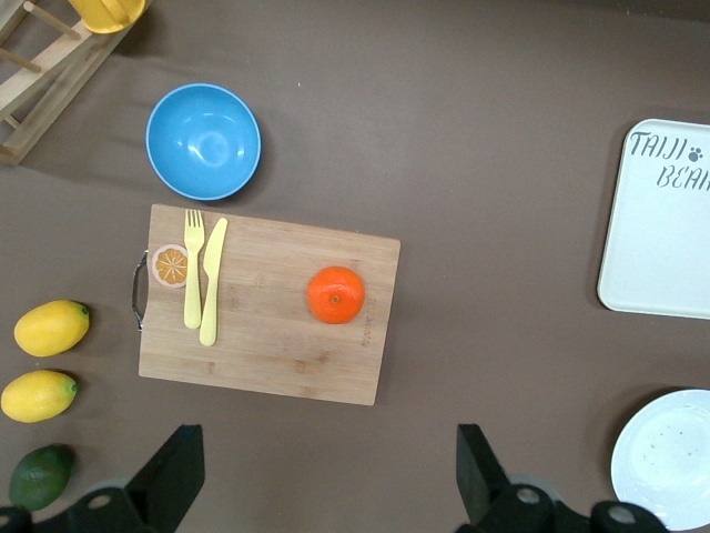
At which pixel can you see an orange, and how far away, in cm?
(335, 295), 53cm
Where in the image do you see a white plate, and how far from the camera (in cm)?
(666, 455), 66cm
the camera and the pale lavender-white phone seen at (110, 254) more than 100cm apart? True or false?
I can't find the pale lavender-white phone in this picture.
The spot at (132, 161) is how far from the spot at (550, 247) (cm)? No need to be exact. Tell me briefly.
The distance from the spot at (550, 247) to the spot at (132, 161) is 58cm.
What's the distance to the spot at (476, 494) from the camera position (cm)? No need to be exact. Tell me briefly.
The estimated depth of the spot at (476, 494) from the camera is 12cm.
